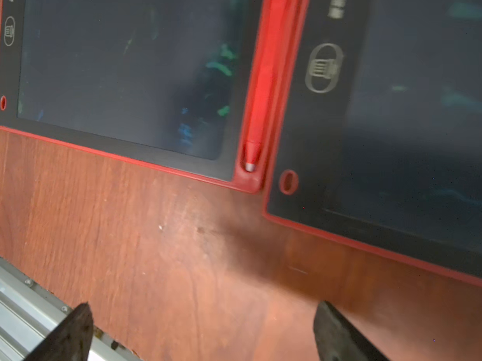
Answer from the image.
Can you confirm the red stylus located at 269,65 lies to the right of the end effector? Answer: yes
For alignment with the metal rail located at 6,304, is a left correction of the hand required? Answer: yes
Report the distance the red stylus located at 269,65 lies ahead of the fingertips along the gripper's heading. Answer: Around 7.6 cm to go.
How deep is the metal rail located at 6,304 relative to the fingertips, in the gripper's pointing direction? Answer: Estimated 9.0 cm.
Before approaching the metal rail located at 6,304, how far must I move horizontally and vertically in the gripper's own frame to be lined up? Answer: It's 17.4 cm left and 11.0 cm down.
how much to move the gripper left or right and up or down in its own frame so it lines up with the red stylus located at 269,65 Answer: Go 2.9 cm right and 7.4 cm up.
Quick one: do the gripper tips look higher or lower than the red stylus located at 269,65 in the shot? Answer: The gripper tips are lower in the shot.
